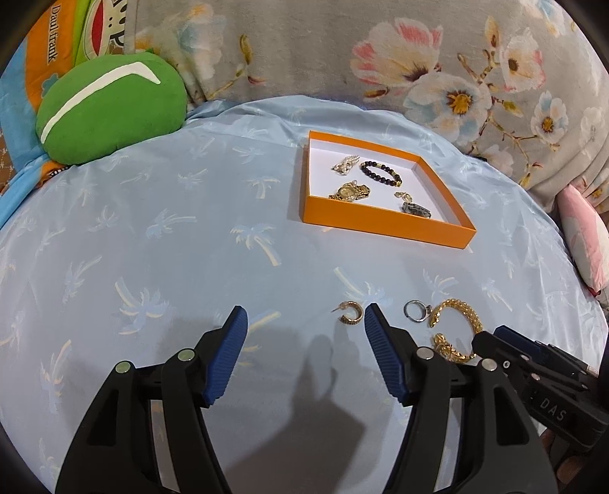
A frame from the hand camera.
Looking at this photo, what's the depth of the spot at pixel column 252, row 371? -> 4.7 in.
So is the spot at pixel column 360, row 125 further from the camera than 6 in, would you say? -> Yes.
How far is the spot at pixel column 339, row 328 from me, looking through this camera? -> 5.9 in.
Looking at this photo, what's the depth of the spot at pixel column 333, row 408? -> 4.3 in.
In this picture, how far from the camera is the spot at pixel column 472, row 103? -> 13.9 in.
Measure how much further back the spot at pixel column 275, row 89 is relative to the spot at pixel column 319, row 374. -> 11.5 in.
